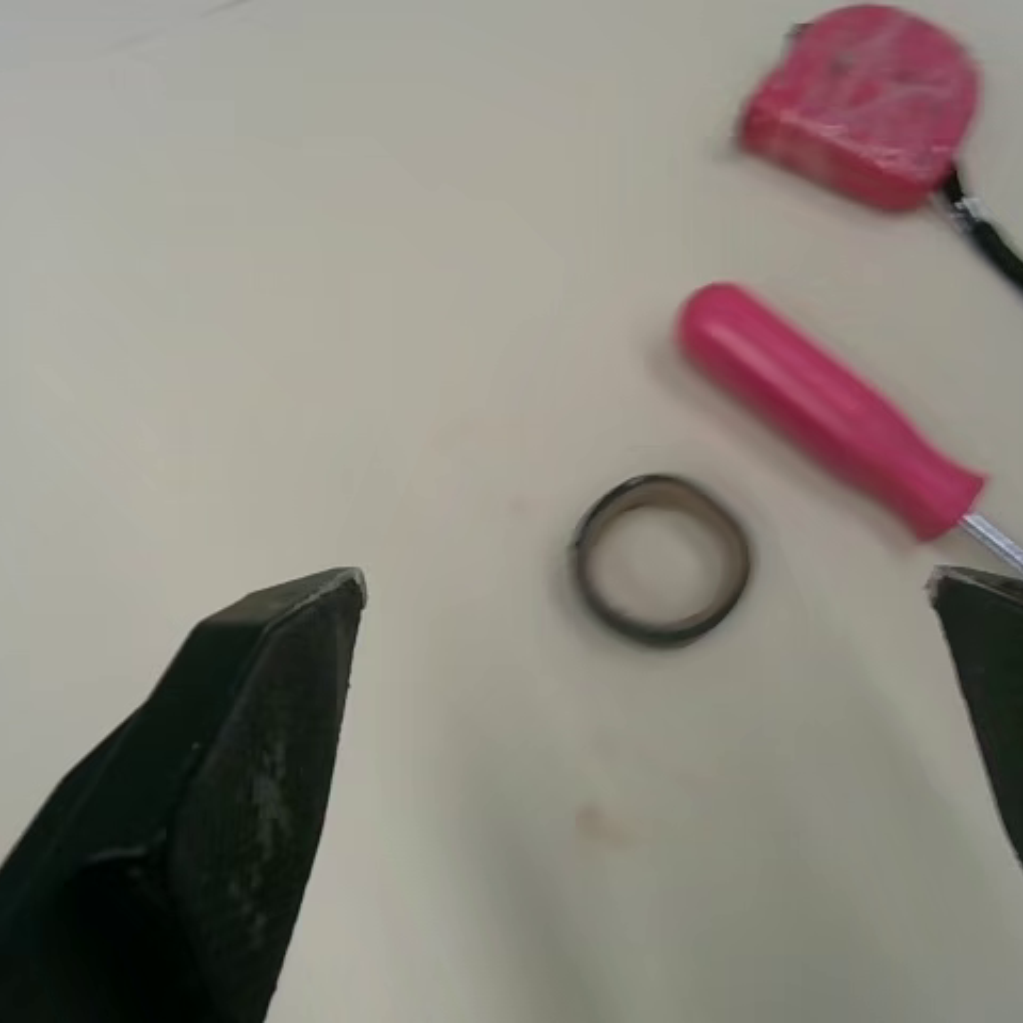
How wide is the black tape roll, so I know how far to open the claw? Answer: about 41 mm
Compute the depth of the black tape roll in camera coordinates. Answer: about 211 mm
How far away from the viewer does the screwdriver sit? Answer: about 206 mm
